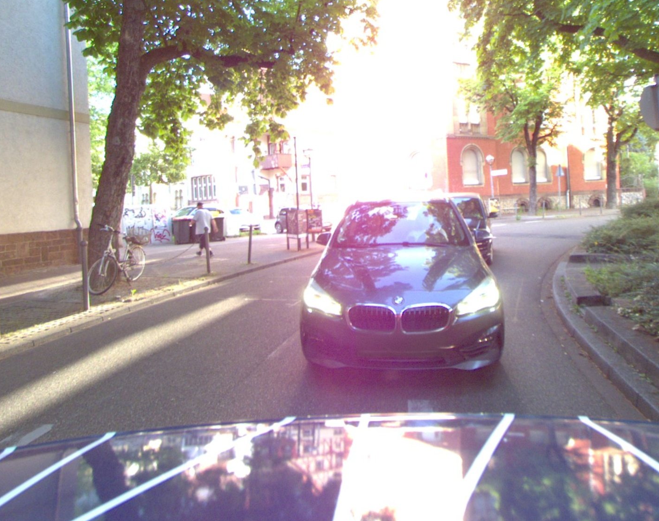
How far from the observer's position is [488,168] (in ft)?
88.4

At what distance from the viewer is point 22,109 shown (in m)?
10.3

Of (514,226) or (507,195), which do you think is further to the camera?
(507,195)

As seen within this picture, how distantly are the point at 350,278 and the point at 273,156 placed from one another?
38.5 meters

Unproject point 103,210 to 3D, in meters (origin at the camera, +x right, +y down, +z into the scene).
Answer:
(-4.12, -0.96, 8.27)

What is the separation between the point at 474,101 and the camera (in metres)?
22.6

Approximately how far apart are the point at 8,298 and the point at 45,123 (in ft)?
15.1

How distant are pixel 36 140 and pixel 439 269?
10.9 meters

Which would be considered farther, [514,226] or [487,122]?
[487,122]

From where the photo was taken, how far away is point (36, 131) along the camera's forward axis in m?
10.6

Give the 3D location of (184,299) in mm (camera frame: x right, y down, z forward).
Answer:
(-2552, 660, 8112)

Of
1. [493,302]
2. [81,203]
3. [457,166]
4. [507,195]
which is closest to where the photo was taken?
[493,302]

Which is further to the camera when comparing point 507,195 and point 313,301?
point 507,195

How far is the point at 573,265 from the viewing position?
26.5ft

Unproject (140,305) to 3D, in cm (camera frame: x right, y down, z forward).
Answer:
(-308, 71, 760)

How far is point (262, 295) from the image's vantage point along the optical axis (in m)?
8.09

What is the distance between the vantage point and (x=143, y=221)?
17.9 meters

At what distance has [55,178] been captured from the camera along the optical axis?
11124 mm

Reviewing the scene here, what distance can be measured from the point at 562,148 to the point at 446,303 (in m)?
31.4

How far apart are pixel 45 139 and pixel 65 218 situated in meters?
1.98

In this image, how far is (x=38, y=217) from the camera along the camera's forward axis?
1091cm

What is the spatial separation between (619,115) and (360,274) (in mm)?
28385

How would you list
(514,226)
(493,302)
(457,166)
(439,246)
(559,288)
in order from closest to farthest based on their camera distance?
(493,302)
(439,246)
(559,288)
(514,226)
(457,166)
